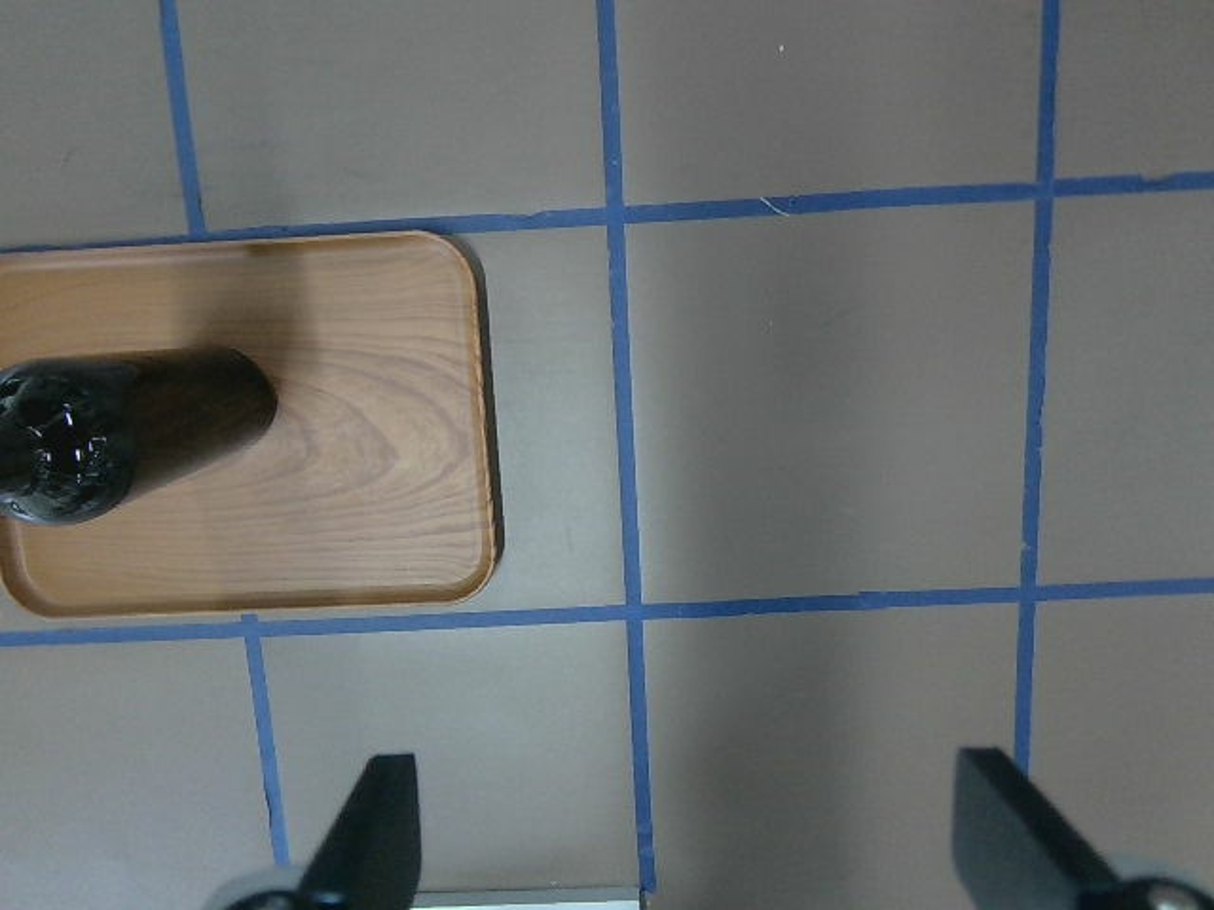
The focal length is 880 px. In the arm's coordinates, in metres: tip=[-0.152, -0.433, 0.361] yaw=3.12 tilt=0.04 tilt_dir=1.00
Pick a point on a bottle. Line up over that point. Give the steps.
Bottle: at (99, 431)
Spot straight below the gripper: (648, 464)
Error right in the picture ≈ -0.230 m
Error up in the picture ≈ 0.044 m
Picture right, in the arm's axes = (cos(yaw), sin(yaw)) = (cos(3.12), sin(3.12)) = (-1.000, 0.022)
Picture up, in the arm's axes = (-sin(yaw), cos(yaw)) = (-0.022, -1.000)
Move = error right × picture right + error up × picture up = -0.230 × (-1.000, 0.022) + 0.044 × (-0.022, -1.000) = (0.229, -0.049) m
New position = tip + move = (-0.152, -0.433) + (0.229, -0.049) = (0.077, -0.482) m
Distance to move = √(0.229² + (-0.049)²) = 0.234 m
Lined up before the move (within 0.02 m)? 0.234 ≥ 0.02, so no
